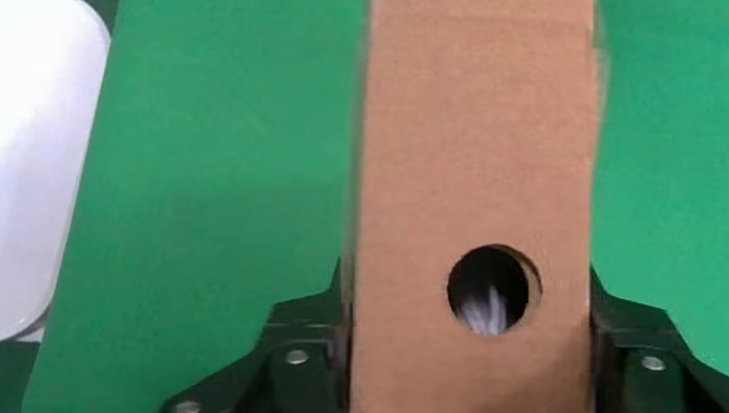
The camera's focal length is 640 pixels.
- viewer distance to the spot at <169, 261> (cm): 37.9
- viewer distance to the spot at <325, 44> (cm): 39.5
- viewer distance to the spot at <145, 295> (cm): 37.7
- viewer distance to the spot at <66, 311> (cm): 38.1
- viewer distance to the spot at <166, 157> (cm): 39.3
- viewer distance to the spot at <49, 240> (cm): 71.7
